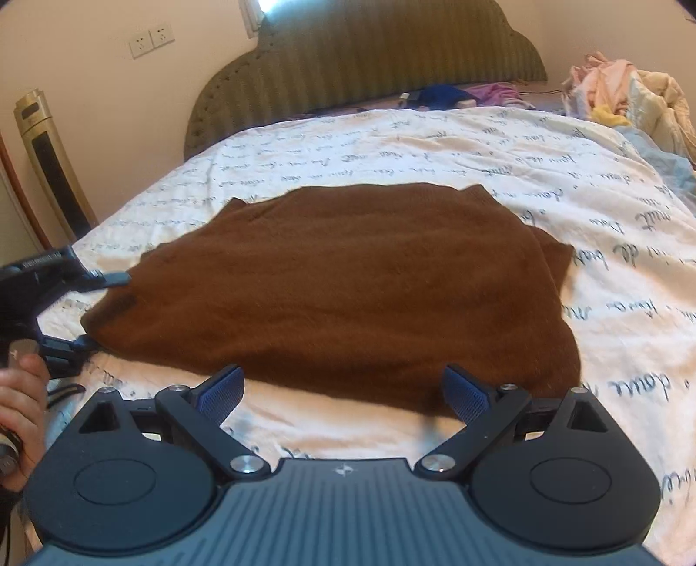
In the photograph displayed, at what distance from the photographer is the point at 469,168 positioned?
412 mm

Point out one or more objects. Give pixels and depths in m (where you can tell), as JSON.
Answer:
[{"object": "brown knitted sweater", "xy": [348, 283], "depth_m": 0.241}, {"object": "green ribbed headboard", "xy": [370, 57], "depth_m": 1.113}, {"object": "gold tower appliance", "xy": [52, 166]}, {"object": "white bed cover", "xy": [609, 305], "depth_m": 0.181}]

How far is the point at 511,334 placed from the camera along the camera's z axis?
0.585 feet

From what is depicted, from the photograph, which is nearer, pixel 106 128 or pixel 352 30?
pixel 106 128

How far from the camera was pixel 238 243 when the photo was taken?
0.33 m

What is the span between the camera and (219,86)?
3.183 ft

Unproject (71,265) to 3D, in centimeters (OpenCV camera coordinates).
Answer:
(-22.0, -2.3, 19.3)

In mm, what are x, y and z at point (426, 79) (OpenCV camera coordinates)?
(385, -1012, 1262)

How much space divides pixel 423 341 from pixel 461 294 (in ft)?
0.16

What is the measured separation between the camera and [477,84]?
4.472 ft

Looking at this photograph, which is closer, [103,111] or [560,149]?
[560,149]

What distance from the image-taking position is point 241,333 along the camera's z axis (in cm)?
22.4

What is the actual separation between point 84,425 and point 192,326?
0.19 m

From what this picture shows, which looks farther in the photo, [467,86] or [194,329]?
[467,86]

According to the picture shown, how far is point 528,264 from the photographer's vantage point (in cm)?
21.1

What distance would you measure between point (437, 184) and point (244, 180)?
33.1cm

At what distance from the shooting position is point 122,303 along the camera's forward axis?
272mm

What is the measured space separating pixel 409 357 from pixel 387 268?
85 mm
